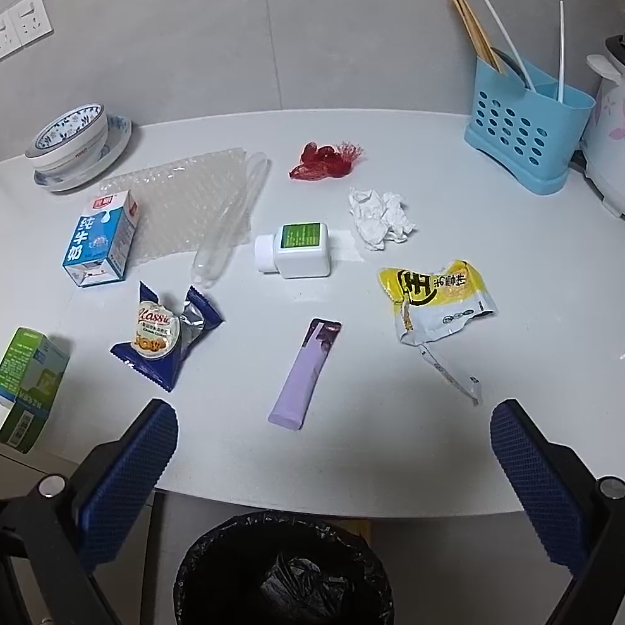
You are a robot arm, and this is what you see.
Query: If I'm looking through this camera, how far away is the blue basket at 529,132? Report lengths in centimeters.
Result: 40.1 cm
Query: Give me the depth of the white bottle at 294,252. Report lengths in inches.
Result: 13.7 in
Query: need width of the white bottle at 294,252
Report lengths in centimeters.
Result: 7.0 cm
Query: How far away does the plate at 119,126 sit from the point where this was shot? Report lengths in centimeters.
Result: 54.8 cm
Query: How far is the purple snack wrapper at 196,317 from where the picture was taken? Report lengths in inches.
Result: 13.2 in
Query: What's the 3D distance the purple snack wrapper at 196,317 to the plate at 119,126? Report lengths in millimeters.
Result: 453 mm
